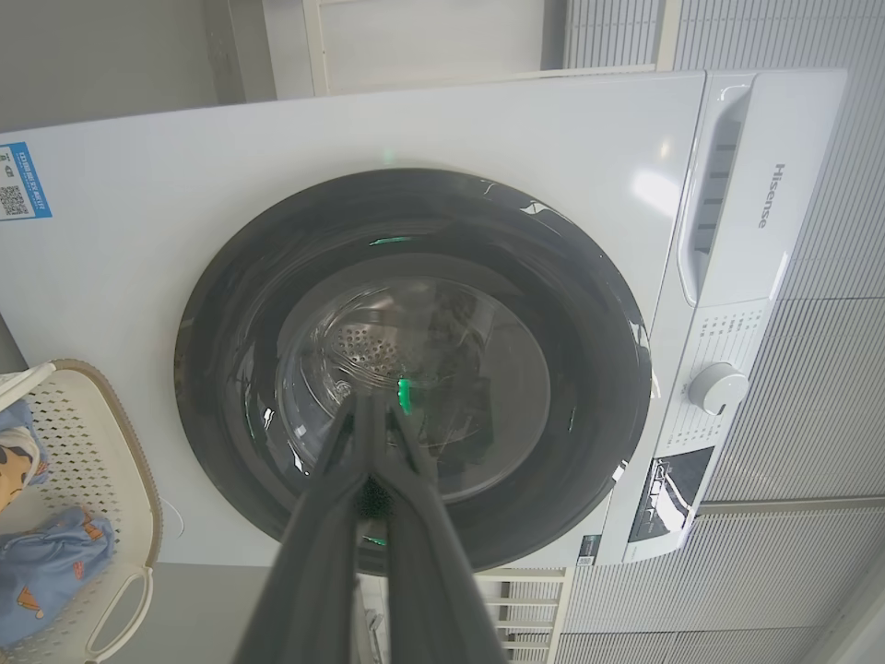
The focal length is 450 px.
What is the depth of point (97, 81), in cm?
66.6
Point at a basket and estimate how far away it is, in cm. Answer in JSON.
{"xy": [85, 480], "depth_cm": 54.5}
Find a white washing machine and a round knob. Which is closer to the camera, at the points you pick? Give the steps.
White washing machine: pixel (495, 250), depth ≈ 39.8 cm
Round knob: pixel (720, 384), depth ≈ 46.2 cm
Compare the depths: 39.8 < 46.2
Closer to the camera: white washing machine
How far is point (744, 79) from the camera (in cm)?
34.1
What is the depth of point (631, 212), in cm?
39.6
